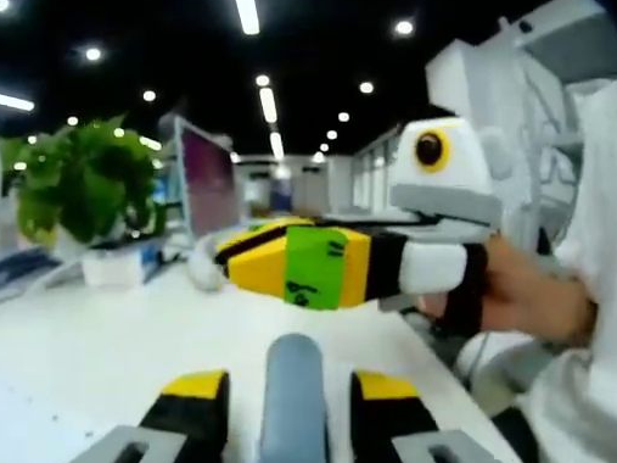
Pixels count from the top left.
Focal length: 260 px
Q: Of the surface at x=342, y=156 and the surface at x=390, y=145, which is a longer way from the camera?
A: The surface at x=342, y=156.
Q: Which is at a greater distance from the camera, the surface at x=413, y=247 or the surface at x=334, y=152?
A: The surface at x=334, y=152.
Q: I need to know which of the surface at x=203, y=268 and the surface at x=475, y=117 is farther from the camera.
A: The surface at x=475, y=117.
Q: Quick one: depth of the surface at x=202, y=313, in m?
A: Around 0.23 metres.
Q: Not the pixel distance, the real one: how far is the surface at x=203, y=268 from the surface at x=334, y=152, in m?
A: Around 6.08 metres.
